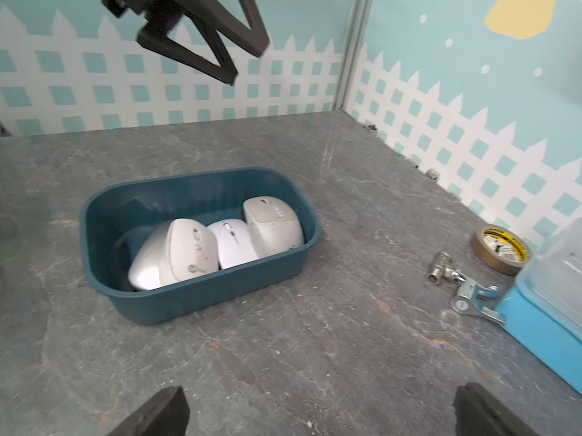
Actual length of the storage box at 125,212, please. Use m. Format: JSON -> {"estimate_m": 0.255}
Between the storage box at 125,212 and the smaller white mouse at 237,250, how far is it? Use m. Format: JSON -> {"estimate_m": 0.147}
